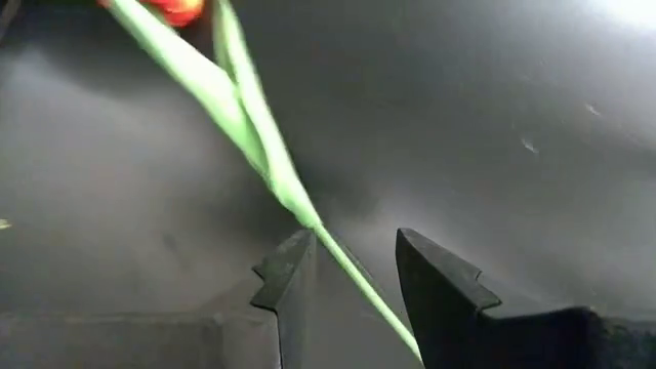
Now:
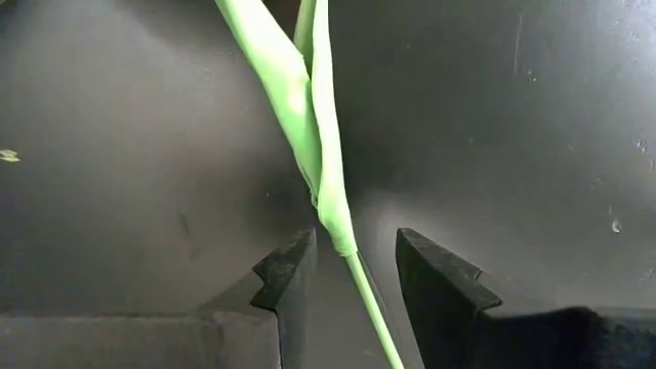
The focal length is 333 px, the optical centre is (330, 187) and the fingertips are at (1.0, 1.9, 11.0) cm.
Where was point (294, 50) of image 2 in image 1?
[220, 71]
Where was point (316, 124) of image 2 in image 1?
[250, 121]
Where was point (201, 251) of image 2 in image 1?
[191, 266]
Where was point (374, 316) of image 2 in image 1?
[375, 302]
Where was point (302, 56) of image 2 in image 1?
[227, 73]
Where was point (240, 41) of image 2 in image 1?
[173, 73]
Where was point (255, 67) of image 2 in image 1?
[191, 92]
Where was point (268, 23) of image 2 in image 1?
[191, 53]
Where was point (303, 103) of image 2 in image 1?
[238, 110]
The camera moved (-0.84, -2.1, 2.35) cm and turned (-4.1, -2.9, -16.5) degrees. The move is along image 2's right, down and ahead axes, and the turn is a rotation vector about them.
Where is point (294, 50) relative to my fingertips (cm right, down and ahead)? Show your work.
Match in image 1: (220, 71)
Lens distortion: small
Corrected for the turn = (220, 71) rotated by (4.1, 2.9, 16.5) degrees = (276, 21)
Parallax in y = 21 - 50 = -29 px
Pixels from centre = 21 - 187 = -166 px
Depth = (focal length * move down - pixels from centre * move ahead) / parallax = (333 * (-2.1) - (-166) * 2.35) / (-29) = (-699.3 - (-390.1)) / (-29) = -309.2 / (-29) = 10.7 cm
Right of the camera = (x - centre x) * depth / focal length = (294 - 330) * 10.7 / 333 = -1.2 cm
Down from the camera = (y - centre y) * depth / focal length = (50 - 187) * 10.7 / 333 = -4.4 cm
Offset = (right, down, depth) - fingertips = (-1.2, -4.4, 10.7) - (1.0, 1.9, 11.0) = (-2.2, -6.3, -0.3) cm
Would the fingertips close on that exact spot? no
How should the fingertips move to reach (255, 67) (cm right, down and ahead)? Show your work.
Match in image 1: (191, 92)
Lens distortion: small
Corrected for the turn = (191, 92) rotated by (4.1, 2.9, 16.5) degrees = (243, 34)
Parallax in y = 34 - 67 = -33 px
Pixels from centre = 34 - 187 = -153 px
Depth = (focal length * move down - pixels from centre * move ahead) / parallax = (333 * (-2.1) - (-153) * 2.35) / (-33) = (-699.3 - (-359.55)) / (-33) = -339.75 / (-33) = 10.3 cm
Right of the camera = (x - centre x) * depth / focal length = (255 - 330) * 10.3 / 333 = -2.3 cm
Down from the camera = (y - centre y) * depth / focal length = (67 - 187) * 10.3 / 333 = -3.7 cm
Offset = (right, down, depth) - fingertips = (-2.3, -3.7, 10.3) - (1.0, 1.9, 11.0) = (-3.3, -5.6, -0.7) cm
Would the fingertips close on that exact spot? no
